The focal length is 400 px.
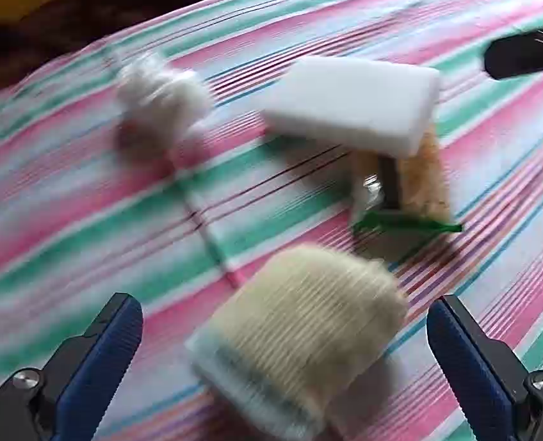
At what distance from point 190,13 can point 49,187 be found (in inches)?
8.41

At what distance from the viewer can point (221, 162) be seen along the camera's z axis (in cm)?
22.5

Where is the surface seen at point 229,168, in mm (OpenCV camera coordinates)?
(-24, -30, 222)

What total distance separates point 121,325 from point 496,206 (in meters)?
0.201

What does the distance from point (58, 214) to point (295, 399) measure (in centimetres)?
17.1

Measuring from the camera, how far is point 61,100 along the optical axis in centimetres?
26.6

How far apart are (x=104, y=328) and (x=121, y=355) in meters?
0.012

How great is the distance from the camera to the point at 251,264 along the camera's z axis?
18.9cm

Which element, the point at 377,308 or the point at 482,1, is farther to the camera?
the point at 482,1

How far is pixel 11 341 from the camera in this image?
6.60 inches

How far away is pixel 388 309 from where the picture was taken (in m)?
0.133

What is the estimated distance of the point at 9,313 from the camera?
0.176 m

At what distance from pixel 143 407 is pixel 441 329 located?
126mm

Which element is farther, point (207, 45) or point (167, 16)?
point (167, 16)

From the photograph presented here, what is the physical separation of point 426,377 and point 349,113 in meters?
0.133

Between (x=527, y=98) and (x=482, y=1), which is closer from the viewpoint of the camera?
(x=527, y=98)

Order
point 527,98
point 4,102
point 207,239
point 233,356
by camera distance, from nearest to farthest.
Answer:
point 233,356 → point 207,239 → point 527,98 → point 4,102

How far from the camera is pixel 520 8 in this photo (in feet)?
1.105

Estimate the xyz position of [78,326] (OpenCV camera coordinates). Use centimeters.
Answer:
(-9.5, 5.4, 17.3)

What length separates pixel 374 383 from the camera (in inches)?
6.08

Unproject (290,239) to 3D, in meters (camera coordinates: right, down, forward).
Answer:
(0.009, 0.009, 0.196)

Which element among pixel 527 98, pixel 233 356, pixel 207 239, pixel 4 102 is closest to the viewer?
pixel 233 356

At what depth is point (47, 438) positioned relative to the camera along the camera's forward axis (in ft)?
0.199
